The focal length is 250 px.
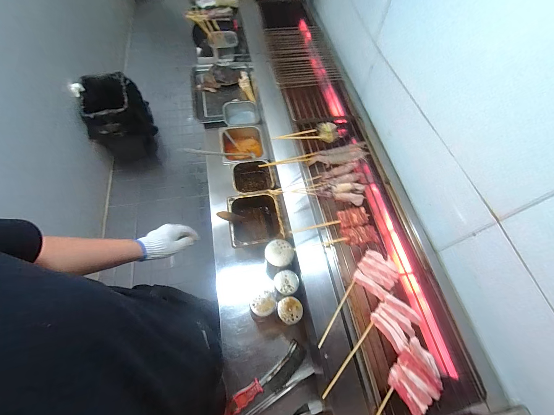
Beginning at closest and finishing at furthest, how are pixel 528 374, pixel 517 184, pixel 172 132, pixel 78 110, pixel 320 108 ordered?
pixel 528 374 → pixel 517 184 → pixel 320 108 → pixel 78 110 → pixel 172 132

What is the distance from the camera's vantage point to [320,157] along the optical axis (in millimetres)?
691

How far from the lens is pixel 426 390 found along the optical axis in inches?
18.17

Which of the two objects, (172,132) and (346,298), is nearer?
(346,298)

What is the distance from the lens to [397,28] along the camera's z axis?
720 millimetres

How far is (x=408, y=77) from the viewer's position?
0.796 metres

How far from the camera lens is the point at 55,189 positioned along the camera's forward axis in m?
1.388

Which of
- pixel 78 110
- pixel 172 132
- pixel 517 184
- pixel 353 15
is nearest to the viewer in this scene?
pixel 517 184

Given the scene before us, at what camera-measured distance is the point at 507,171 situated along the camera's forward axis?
716 millimetres

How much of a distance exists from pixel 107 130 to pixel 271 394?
5.235 ft

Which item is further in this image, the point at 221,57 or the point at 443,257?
the point at 221,57

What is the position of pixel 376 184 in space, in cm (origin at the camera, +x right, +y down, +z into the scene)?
(28.9, -6.6, 73.2)

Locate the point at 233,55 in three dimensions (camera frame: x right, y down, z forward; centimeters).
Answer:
(-20.3, -71.4, 117.5)

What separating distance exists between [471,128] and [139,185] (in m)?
1.786

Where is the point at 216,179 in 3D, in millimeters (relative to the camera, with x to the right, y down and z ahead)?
(-249, -115, 1040)

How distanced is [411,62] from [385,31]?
5.00 inches

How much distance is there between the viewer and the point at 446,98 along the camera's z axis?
0.772 meters

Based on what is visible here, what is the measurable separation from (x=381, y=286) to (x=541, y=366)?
36.6 cm

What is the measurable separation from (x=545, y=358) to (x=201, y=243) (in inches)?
57.30

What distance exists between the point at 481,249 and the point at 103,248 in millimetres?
870

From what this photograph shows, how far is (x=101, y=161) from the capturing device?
4.709ft

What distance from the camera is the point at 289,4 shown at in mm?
1173

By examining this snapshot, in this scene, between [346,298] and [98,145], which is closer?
[346,298]
